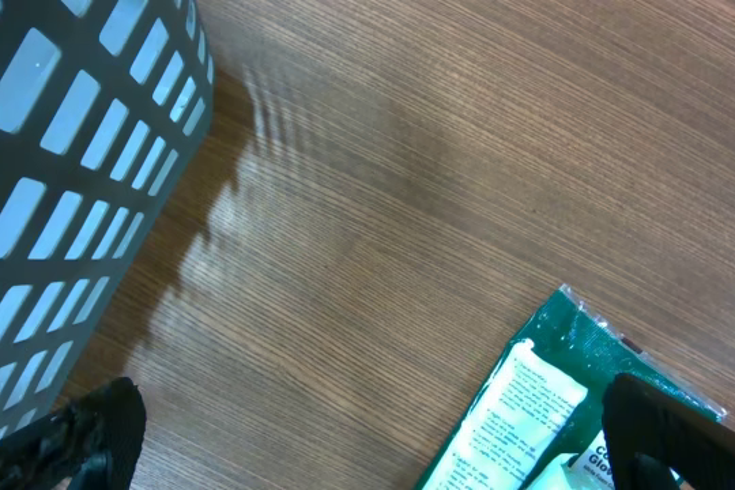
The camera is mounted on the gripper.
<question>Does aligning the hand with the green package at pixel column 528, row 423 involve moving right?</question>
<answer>yes</answer>
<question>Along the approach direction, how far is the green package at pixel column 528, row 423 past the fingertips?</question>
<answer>12.2 cm</answer>
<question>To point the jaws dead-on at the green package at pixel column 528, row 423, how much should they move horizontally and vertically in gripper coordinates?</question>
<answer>right by 9.4 cm and down by 14.2 cm</answer>
